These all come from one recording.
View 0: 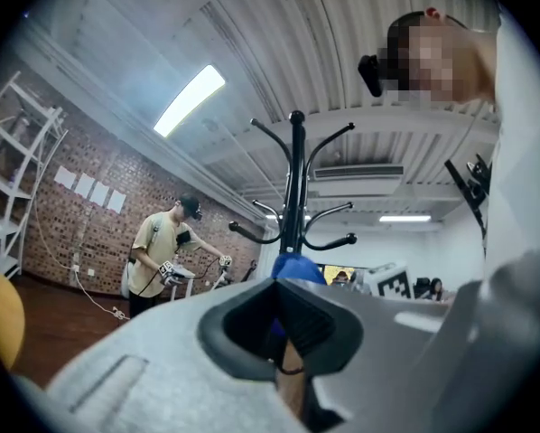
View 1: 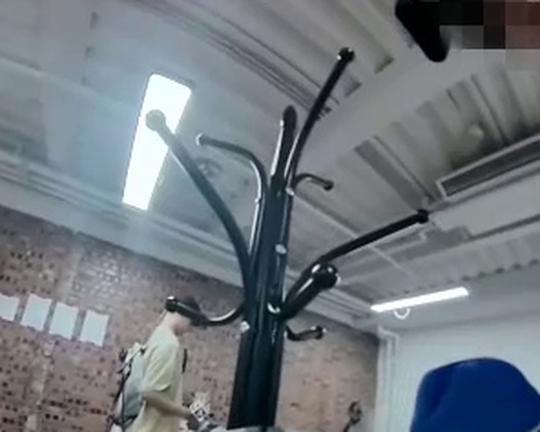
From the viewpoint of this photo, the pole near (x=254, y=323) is 0.27 m away.
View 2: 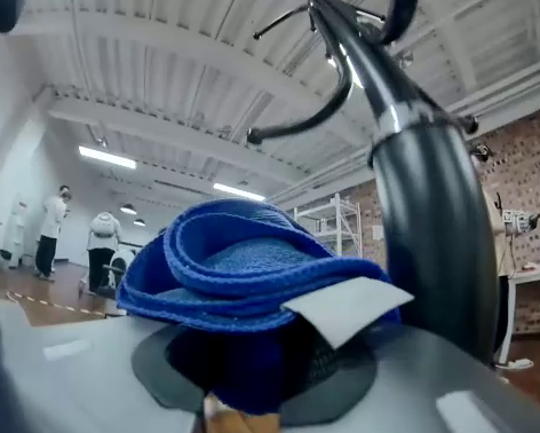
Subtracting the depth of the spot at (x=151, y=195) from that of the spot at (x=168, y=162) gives -1.22 m.
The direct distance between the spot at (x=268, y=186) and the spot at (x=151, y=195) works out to 3.78 m.
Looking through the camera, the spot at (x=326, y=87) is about 1.73 m away.
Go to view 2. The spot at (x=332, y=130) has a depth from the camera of 2.07 m.
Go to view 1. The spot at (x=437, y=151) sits 1.90 m from the camera.
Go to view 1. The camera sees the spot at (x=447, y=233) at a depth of 2.32 m.
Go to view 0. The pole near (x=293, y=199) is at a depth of 0.30 m.
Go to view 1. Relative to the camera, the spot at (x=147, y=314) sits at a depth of 2.31 m.
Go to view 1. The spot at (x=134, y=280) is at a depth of 2.39 m.
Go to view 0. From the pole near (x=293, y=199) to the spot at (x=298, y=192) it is 0.02 m.
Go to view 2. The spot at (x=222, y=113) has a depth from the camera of 2.24 m.
